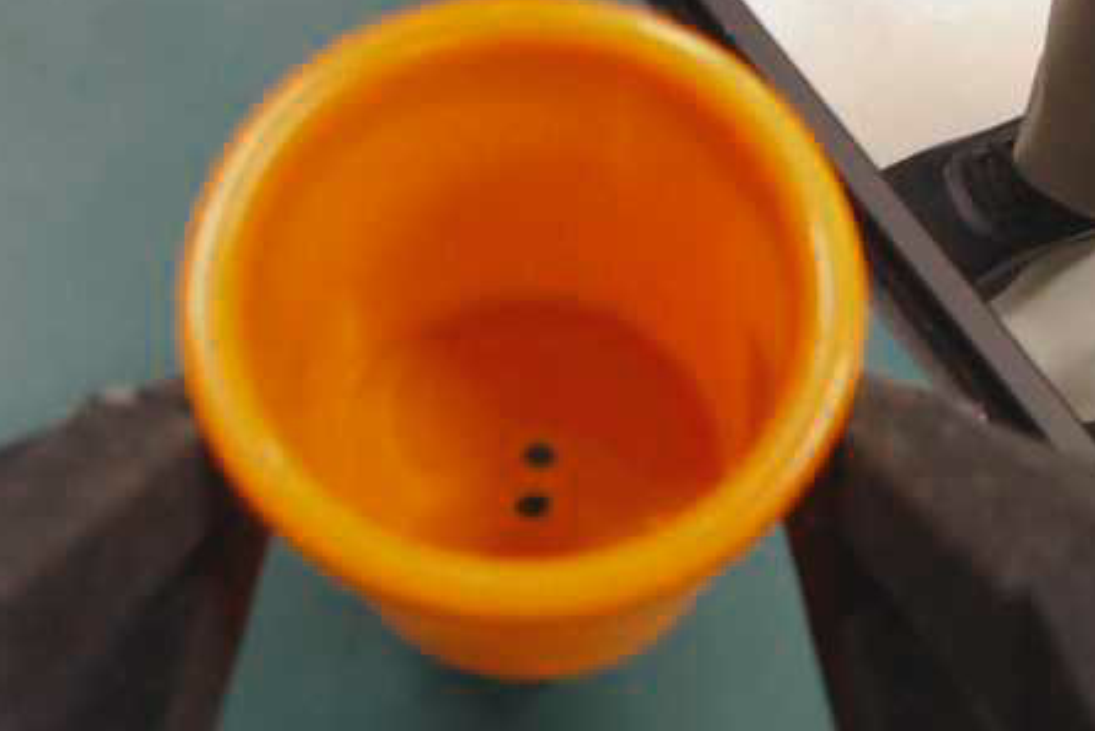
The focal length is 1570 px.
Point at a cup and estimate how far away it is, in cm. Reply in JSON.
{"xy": [525, 289], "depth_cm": 16.5}
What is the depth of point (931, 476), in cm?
11.0
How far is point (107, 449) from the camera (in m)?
0.11
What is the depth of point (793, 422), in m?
0.12
